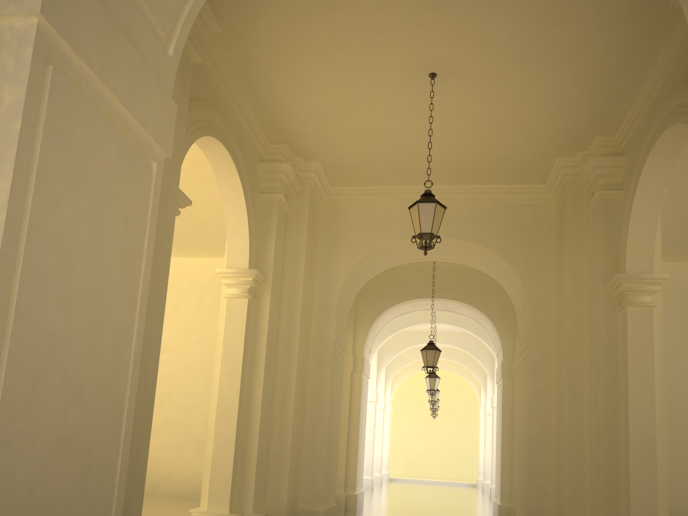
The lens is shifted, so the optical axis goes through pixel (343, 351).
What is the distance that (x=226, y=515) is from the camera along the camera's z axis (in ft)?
28.4

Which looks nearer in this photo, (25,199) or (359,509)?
(25,199)

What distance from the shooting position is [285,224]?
34.3 ft

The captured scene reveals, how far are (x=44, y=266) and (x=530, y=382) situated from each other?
897cm

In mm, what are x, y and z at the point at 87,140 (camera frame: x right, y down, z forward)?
(-1470, -1211, 3375)

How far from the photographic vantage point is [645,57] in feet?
24.1

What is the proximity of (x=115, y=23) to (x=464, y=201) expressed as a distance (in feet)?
28.0

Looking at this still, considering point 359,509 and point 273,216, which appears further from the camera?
point 359,509

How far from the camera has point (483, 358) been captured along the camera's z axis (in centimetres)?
2413

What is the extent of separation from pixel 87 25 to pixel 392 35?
16.1ft

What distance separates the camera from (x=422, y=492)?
23656mm

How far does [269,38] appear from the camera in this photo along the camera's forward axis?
7.43m

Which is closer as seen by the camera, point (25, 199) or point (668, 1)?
point (25, 199)

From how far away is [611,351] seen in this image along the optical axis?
8693 mm

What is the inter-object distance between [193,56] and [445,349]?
23.0m

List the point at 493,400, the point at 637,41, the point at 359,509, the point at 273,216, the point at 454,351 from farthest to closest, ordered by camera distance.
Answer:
the point at 454,351 > the point at 493,400 > the point at 359,509 > the point at 273,216 > the point at 637,41

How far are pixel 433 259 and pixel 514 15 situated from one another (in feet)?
19.8

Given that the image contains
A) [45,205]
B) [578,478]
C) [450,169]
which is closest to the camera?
[45,205]

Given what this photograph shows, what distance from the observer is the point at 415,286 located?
51.7 ft

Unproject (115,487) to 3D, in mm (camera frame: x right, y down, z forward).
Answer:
(-1481, 880, 3820)

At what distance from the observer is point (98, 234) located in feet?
11.5

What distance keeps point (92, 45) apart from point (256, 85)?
5508 mm

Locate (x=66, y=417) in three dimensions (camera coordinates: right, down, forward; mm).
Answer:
(-1543, 365, 3269)
